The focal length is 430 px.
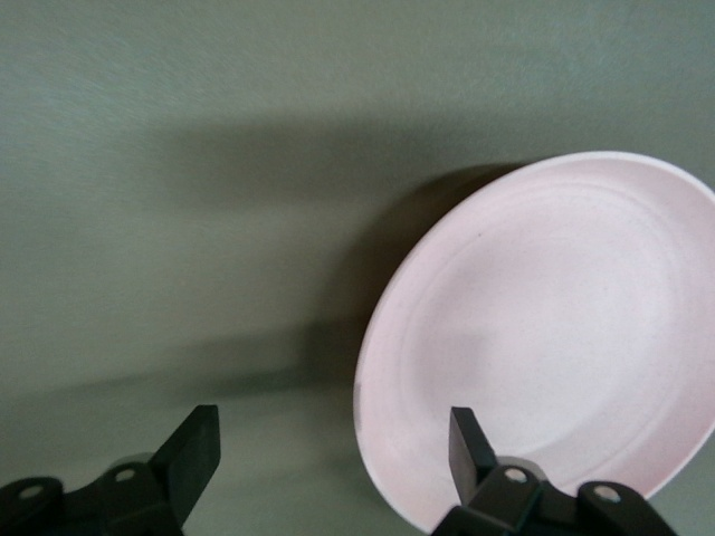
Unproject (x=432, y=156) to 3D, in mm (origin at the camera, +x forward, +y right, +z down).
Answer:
(178, 30, -48)

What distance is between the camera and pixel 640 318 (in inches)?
8.81

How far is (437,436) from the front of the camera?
0.22 meters

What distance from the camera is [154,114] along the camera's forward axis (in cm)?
14.9

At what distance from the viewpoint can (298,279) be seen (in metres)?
0.18

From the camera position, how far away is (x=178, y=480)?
0.398 ft

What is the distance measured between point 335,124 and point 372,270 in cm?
6.2

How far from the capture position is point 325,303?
0.19 m

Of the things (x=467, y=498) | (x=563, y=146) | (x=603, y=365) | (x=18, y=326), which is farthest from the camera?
(x=603, y=365)

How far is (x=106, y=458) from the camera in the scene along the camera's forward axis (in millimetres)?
184

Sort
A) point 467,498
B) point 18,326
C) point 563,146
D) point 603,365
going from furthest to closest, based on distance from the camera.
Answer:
1. point 603,365
2. point 563,146
3. point 18,326
4. point 467,498

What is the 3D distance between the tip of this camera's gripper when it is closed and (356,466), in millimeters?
66

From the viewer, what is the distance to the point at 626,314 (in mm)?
222

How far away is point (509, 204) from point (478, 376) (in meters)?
0.09

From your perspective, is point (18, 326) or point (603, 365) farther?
point (603, 365)

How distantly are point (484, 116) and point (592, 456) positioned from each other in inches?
7.79

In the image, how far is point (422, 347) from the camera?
19.9 centimetres

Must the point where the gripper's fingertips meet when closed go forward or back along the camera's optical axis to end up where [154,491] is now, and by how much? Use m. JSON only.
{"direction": "back", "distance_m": 0.061}

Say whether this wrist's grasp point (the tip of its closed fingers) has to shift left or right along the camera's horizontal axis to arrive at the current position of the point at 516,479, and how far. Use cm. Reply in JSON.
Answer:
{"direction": "right", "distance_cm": 4.9}

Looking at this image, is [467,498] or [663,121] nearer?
[467,498]

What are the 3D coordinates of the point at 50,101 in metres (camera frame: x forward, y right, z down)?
(0.141, -0.102, -0.056)

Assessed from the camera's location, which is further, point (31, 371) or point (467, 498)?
point (31, 371)

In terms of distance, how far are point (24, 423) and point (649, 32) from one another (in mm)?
305

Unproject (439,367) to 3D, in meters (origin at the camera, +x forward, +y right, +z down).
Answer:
(0.206, 0.037, 0.045)

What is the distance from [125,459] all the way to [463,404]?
0.15 m

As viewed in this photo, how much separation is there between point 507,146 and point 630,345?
0.13m

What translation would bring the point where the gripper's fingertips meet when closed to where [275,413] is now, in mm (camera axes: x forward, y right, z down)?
(33, -29, 2)
